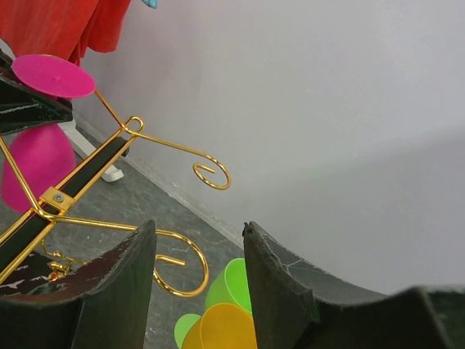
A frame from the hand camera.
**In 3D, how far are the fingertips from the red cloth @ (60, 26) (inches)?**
14.9 inches

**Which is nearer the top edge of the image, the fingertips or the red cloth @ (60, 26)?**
the red cloth @ (60, 26)

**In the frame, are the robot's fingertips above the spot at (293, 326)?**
yes

